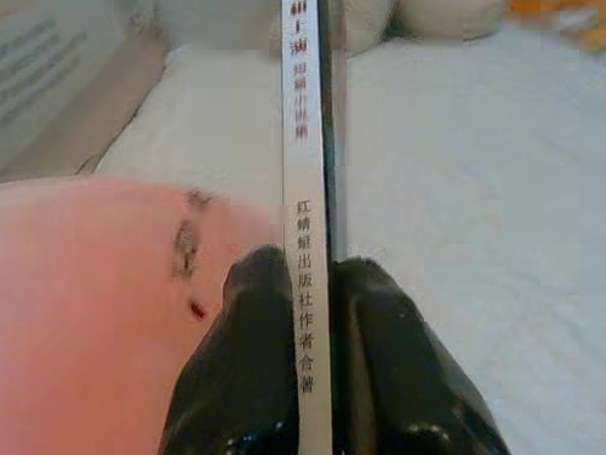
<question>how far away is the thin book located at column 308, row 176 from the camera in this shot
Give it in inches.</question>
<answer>Roughly 4 inches.</answer>
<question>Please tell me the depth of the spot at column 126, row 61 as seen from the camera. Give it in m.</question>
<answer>Roughly 0.88 meters.</answer>
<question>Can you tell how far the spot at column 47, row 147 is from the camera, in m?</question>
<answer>Roughly 0.58 meters.</answer>
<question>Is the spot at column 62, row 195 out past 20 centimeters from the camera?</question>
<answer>Yes.</answer>
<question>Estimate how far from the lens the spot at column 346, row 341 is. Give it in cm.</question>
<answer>Roughly 8 centimeters.</answer>
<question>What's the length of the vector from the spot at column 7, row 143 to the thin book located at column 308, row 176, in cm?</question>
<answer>Roughly 52 centimeters.</answer>
